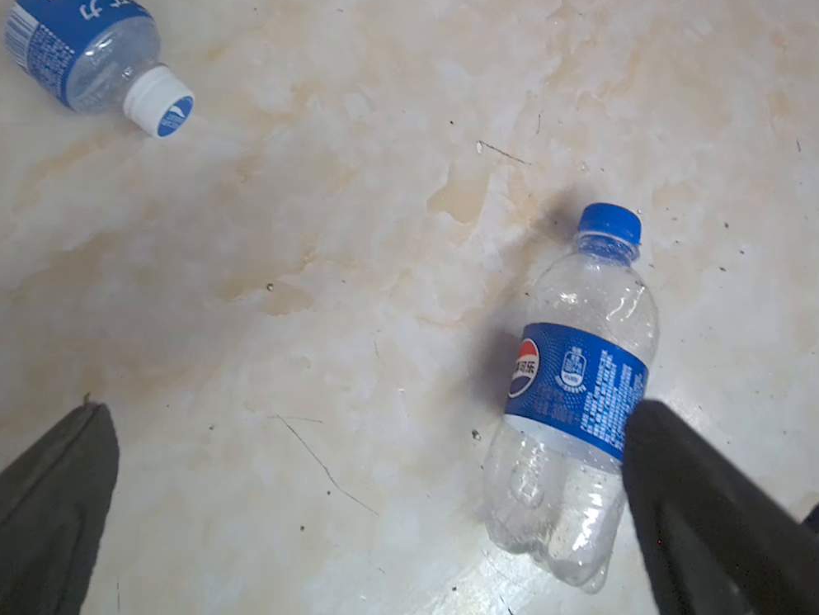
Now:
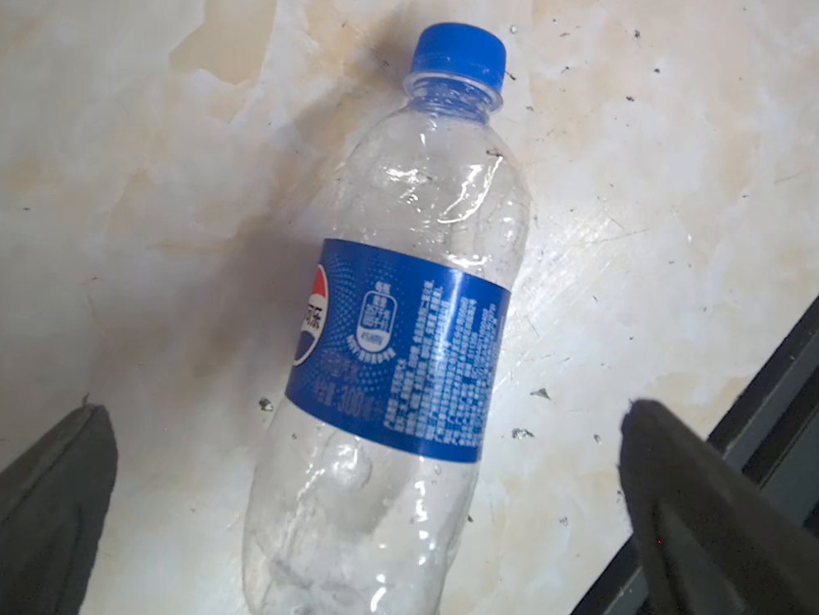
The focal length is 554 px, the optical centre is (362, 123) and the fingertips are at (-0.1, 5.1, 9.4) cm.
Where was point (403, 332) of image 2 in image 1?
[590, 377]
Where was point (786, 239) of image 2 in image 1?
out of view
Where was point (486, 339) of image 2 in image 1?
[637, 394]
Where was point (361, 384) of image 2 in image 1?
[566, 403]
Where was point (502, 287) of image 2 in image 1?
[645, 366]
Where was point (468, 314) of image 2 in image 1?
[627, 374]
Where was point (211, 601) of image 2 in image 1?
[435, 564]
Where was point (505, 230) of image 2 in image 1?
[647, 331]
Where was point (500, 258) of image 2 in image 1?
[644, 347]
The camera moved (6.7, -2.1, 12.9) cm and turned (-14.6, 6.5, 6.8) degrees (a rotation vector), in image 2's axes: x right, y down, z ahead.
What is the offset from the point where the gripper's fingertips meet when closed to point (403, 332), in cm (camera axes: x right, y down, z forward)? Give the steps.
In image 1: (590, 377)
Lens distortion: small, but non-square pixels can throw off triangulation
Depth ~ 13.6 cm
Right of the camera ~ 1.0 cm
Down from the camera ~ 4.8 cm
From the fingertips = (right, down, depth) - fingertips = (1.0, 4.8, 13.6) - (-0.1, 5.1, 9.4) = (1.1, -0.3, 4.2) cm
If I closed now, would that point be between the fingertips? no
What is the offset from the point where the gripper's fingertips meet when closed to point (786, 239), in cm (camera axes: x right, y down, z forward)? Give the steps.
In image 1: out of view, so can't triangulate
Depth ~ 22.4 cm
Right of the camera ~ 17.2 cm
Down from the camera ~ 4.4 cm
From the fingertips = (right, down, depth) - fingertips = (17.2, 4.4, 22.4) - (-0.1, 5.1, 9.4) = (17.3, -0.7, 13.0) cm
If I closed now, would that point be between the fingertips? no
